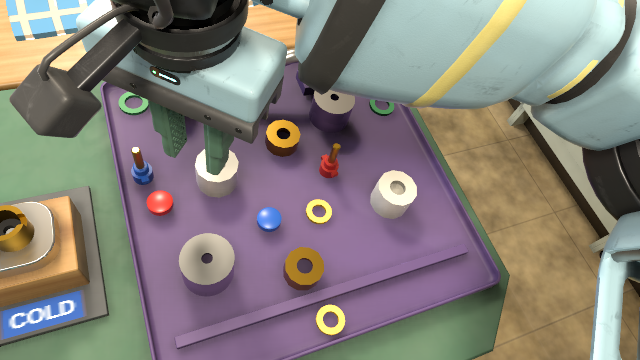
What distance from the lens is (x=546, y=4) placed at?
177mm

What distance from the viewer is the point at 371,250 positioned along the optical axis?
469 millimetres

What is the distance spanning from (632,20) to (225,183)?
0.344m

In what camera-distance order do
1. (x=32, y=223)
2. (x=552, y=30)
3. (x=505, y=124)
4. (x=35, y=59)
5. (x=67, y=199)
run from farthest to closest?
(x=505, y=124) → (x=35, y=59) → (x=67, y=199) → (x=32, y=223) → (x=552, y=30)

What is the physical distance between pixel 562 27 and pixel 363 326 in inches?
12.54

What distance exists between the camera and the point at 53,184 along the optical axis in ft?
1.470

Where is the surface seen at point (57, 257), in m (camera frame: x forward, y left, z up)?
(0.370, 0.212, -0.063)

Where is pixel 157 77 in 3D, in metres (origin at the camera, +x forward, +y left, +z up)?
(0.265, 0.094, 0.059)

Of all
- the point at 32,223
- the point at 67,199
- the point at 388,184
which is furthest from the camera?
the point at 388,184

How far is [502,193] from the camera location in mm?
1545

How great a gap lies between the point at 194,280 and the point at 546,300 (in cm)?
129.2

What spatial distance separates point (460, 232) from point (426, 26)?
35.9 centimetres

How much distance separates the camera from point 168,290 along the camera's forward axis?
0.414 meters

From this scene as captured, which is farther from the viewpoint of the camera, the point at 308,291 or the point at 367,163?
the point at 367,163

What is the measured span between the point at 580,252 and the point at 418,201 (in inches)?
48.68

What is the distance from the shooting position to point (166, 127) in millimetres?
335

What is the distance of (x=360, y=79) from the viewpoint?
8.04 inches

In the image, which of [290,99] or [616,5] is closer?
[616,5]

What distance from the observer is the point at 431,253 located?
47.9 cm

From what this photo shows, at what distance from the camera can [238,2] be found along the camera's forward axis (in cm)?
24.4

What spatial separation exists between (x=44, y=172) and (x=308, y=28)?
0.374 metres

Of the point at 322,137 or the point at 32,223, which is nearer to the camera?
the point at 32,223

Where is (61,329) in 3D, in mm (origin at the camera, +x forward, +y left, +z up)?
(386, 218, -126)
